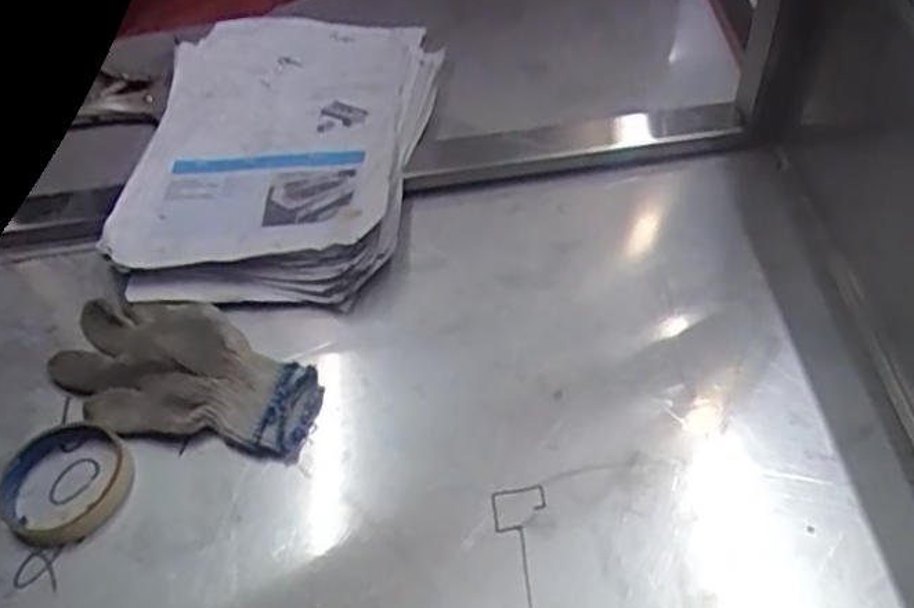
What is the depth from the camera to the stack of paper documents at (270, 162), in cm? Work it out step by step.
Opposite edges: (104, 223), (400, 223)
Actual span parallel to the image plane: about 26.6 cm
Span in pixels = 400 - 104 = 296 px
Focal length: about 830 px
Distance from the camera = focal length * actual span / span in pixels = 830 * 26.6 / 296 = 74.6 cm
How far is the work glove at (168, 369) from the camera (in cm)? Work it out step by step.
Opposite edges: (48, 360), (323, 401)
Actual span parallel to the image plane: about 20.7 cm
Span in pixels = sqrt((323 - 48)^2 + (401 - 360)^2) = 278 px
Distance from the camera = focal length * actual span / span in pixels = 830 * 20.7 / 278 = 61.8 cm
